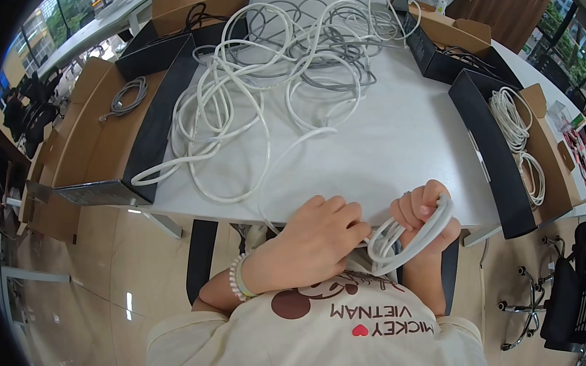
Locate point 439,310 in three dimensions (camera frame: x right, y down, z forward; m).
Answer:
(0.249, 0.224, 0.276)

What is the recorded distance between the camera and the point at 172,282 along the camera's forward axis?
0.90m

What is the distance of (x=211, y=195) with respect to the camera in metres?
0.29

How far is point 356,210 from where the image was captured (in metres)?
0.24

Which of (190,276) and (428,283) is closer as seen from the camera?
(428,283)

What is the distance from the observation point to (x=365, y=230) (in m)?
0.24

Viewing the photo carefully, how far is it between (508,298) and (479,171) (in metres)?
1.33

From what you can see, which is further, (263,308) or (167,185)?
(167,185)

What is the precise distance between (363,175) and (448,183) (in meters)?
0.15

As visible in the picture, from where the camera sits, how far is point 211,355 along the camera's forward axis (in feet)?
0.51

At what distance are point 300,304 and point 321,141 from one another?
22.0 cm

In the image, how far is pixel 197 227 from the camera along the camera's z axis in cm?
41.6

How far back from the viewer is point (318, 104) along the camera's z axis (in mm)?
352

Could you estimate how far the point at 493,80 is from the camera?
320 millimetres

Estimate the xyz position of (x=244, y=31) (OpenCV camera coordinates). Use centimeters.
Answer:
(-11.6, -32.8, 39.6)

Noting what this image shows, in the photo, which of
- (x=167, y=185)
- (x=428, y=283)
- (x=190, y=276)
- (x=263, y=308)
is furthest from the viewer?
(x=190, y=276)

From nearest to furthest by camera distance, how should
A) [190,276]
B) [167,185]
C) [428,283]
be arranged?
[428,283] → [167,185] → [190,276]

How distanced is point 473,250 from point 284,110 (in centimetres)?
127.7

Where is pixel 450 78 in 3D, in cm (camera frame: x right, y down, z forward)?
(36.1, -25.3, 38.3)

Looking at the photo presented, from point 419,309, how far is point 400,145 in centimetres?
24.2

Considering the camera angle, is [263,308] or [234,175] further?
[234,175]

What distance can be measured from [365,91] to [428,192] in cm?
25.4

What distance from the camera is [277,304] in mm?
206
